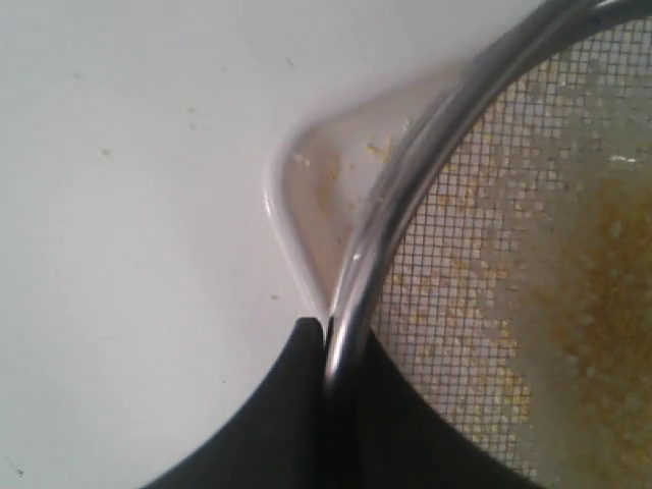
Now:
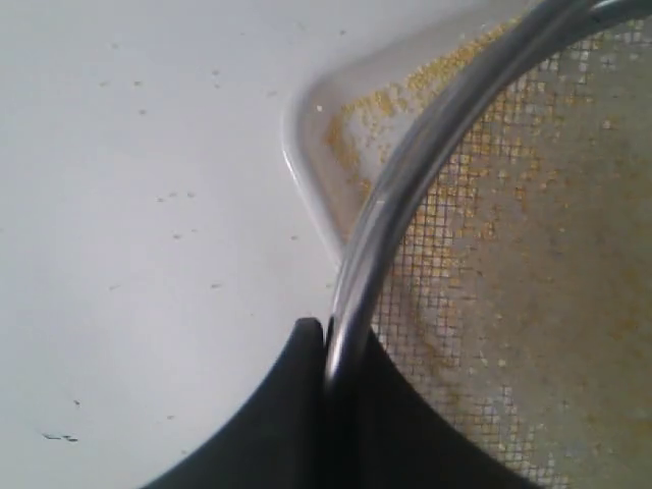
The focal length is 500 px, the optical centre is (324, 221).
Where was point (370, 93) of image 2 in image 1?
[363, 146]
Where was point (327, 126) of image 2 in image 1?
[315, 179]
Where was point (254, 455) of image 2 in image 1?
on the gripper
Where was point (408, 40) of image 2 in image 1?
[406, 92]
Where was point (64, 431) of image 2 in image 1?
out of view
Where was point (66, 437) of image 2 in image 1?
out of view
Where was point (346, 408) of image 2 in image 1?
on the gripper
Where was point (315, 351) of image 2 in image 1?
on the gripper
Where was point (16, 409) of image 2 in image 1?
out of view
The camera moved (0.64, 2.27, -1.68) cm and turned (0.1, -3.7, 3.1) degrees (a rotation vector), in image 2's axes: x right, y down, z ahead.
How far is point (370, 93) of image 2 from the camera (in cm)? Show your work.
In image 1: (363, 146)
Lens distortion: small
Without the rotation = (363, 146) rotated by (-0.1, 3.7, -3.1) degrees = (392, 143)
Disparity in y = 143 - 93 = 50 px
Pixels from centre = 143 - 221 = -78 px
Depth = (focal length * move down - pixels from centre * move ahead) / disparity = (500 * 2.27 - (-78) * (-1.68)) / 50 = (1135 - 131.04) / 50 = 1003.96 / 50 = 20.1 cm
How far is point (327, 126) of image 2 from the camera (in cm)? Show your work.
In image 1: (315, 179)
Lens distortion: small
Without the rotation = (315, 179) rotated by (-0.1, 3.7, -3.1) degrees = (345, 180)
Disparity in y = 180 - 126 = 54 px
Pixels from centre = 180 - 221 = -41 px
Depth = (focal length * move down - pixels from centre * move ahead) / disparity = (500 * 2.27 - (-41) * (-1.68)) / 54 = (1135 - 68.88) / 54 = 1066.12 / 54 = 19.7 cm
